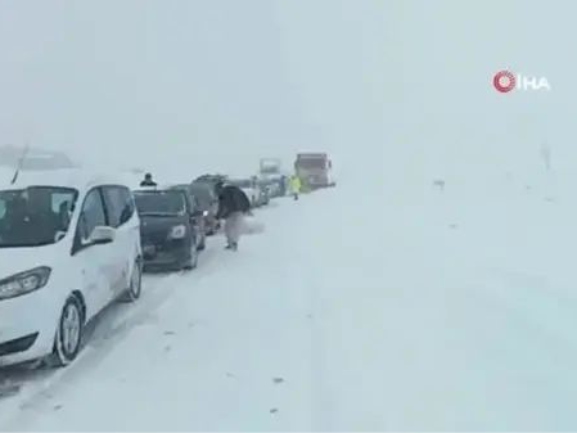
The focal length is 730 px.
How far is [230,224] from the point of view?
12.2 m

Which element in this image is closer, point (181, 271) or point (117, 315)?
point (117, 315)

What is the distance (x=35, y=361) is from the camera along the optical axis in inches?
189

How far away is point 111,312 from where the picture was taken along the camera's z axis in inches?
272

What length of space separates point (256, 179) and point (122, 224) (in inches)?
636

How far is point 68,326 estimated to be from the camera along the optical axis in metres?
5.02

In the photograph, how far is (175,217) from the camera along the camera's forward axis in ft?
32.8

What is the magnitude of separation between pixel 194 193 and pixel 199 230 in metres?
2.85

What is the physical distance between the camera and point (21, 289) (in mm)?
4516

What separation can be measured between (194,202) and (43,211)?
692 centimetres

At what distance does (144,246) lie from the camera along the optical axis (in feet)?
31.6

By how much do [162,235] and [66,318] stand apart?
4755mm

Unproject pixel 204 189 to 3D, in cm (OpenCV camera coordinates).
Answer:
(-178, -58, 1546)

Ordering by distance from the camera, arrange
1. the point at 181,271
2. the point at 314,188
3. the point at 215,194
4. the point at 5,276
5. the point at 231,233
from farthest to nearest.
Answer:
1. the point at 314,188
2. the point at 215,194
3. the point at 231,233
4. the point at 181,271
5. the point at 5,276

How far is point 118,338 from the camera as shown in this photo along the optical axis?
5.81m

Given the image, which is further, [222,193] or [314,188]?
[314,188]

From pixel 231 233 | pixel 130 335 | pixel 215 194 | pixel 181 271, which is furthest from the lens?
pixel 215 194

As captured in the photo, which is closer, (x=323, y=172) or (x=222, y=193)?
(x=222, y=193)

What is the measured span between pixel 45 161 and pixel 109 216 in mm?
1123

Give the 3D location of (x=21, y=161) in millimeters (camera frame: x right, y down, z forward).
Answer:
(-2656, -549, 7114)

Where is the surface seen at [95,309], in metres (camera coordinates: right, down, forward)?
(-1.53, 0.74, 5.72)

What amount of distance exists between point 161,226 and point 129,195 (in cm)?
207

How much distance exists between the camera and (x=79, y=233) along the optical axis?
548 cm
